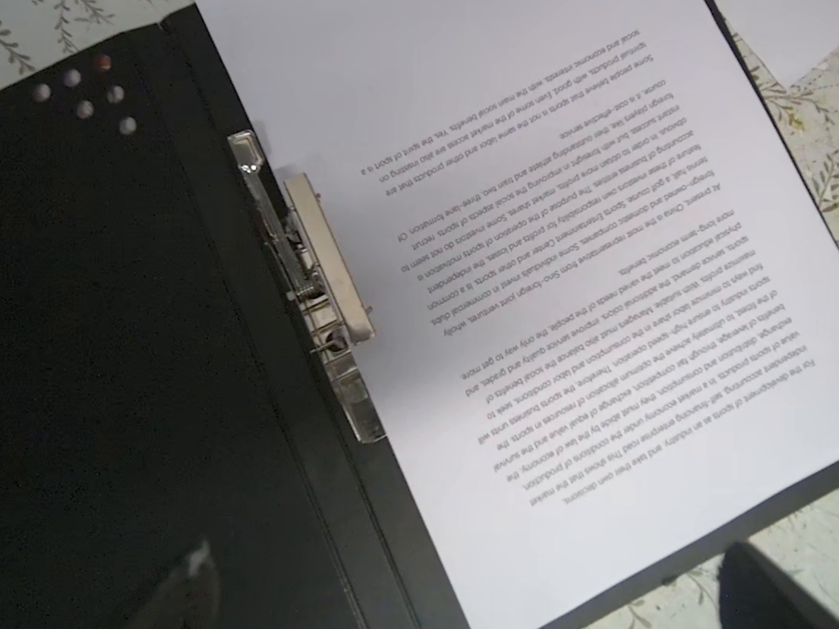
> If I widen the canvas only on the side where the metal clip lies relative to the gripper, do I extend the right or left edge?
left
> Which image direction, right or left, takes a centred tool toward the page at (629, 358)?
right
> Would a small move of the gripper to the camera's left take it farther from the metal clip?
no
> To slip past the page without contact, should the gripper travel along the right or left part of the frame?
left
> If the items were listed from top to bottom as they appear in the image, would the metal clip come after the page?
no
